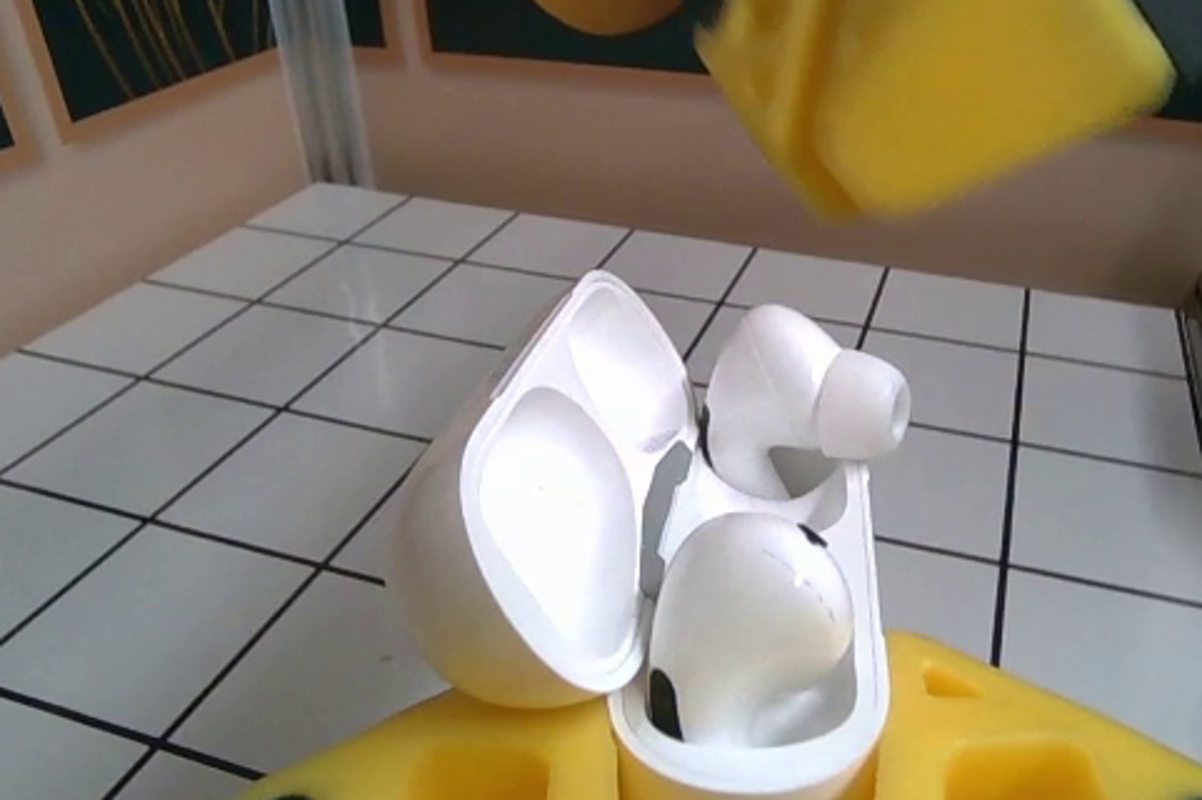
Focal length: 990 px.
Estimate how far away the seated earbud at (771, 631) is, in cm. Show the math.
Physical size ≈ 1.5 cm
Edge pixels: (652, 621), (851, 638)
Size in pixels = √((851 − 652)² + (638 − 621)²) = 200 px
Distance from the camera = focal length × physical size ÷ size in pixels = 990 × 1.5 ÷ 200 = 7.4 cm
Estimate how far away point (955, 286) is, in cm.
70.4
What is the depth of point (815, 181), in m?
0.121
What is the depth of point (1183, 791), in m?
0.063
